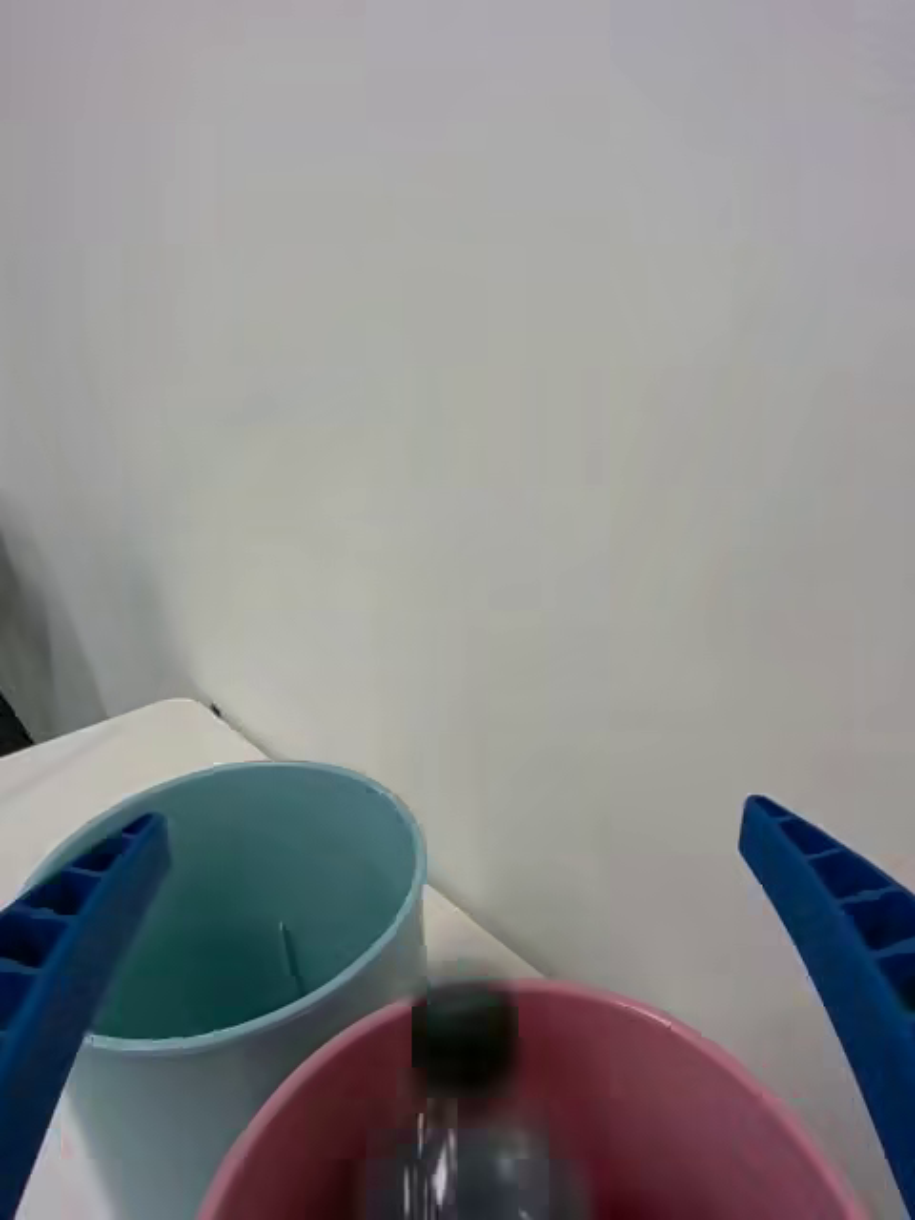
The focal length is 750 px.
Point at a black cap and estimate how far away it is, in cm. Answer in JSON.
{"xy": [456, 1039], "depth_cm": 23.7}
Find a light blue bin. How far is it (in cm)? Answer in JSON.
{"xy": [271, 912], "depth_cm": 40.5}
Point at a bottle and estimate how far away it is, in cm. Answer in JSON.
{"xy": [466, 1140], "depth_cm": 23.7}
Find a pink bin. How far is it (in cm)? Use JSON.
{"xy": [647, 1112], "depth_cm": 24.0}
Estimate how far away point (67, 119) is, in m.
0.72
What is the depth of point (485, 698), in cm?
48.2
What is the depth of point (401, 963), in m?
0.28
